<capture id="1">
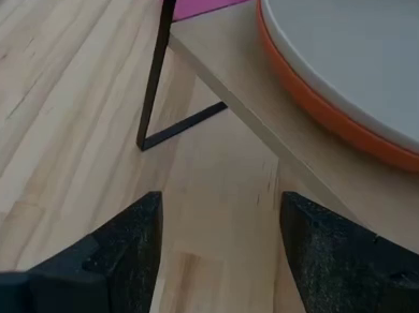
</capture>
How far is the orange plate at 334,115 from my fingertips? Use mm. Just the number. 100
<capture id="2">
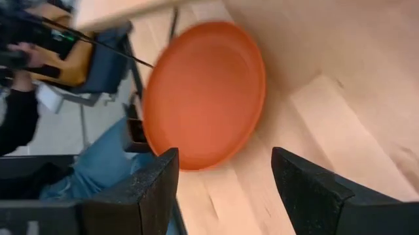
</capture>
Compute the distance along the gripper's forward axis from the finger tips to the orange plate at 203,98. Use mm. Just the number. 187
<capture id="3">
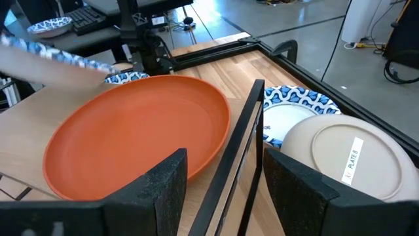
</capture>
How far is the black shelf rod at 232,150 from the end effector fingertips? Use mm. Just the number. 72
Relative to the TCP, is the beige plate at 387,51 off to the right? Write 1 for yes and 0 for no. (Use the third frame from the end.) 1
